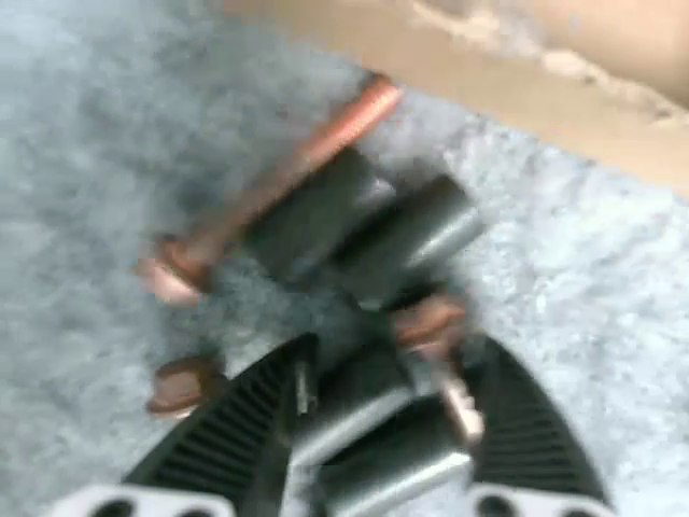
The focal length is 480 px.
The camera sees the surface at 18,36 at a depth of 5 inches.
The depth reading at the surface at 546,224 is 5 inches.
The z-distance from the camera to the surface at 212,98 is 5 inches.
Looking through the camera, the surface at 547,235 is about 5 inches away.
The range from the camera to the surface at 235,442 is 3 inches.
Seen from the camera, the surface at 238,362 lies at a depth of 5 inches.
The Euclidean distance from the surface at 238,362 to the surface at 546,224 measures 3 inches.
